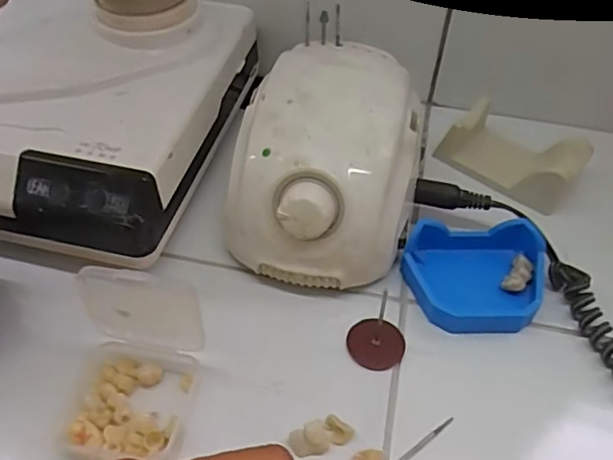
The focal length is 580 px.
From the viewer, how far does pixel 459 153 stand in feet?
1.349

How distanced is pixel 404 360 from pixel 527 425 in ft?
0.225

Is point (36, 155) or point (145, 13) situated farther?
point (145, 13)

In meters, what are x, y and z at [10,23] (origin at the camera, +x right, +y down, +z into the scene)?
(-0.204, -0.142, 0.396)

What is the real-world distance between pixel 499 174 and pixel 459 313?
0.433 feet

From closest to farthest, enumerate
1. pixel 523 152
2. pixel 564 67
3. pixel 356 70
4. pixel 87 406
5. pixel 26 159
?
pixel 87 406, pixel 26 159, pixel 356 70, pixel 523 152, pixel 564 67

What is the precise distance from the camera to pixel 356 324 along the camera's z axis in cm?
31.8

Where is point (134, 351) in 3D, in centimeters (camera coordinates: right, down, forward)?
(-8.7, 6.1, 29.0)

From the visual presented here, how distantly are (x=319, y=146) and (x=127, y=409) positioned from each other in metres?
0.162

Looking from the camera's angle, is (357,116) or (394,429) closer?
(394,429)

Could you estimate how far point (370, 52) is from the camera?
35.8cm

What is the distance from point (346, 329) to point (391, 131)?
112 millimetres

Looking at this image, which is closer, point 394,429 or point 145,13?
point 394,429

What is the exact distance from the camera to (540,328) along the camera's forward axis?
12.71 inches

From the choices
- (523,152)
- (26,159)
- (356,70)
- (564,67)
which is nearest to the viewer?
(26,159)

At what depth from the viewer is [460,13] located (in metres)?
0.751

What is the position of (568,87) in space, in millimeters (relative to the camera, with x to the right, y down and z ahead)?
(375, -204, 822)

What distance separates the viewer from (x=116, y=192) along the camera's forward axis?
298mm

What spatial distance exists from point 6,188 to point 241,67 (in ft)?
0.581

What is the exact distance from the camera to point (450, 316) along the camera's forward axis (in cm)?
30.8

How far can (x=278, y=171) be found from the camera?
0.305 metres

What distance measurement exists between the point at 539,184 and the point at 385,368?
16.5 centimetres

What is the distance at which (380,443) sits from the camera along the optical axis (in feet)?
0.903
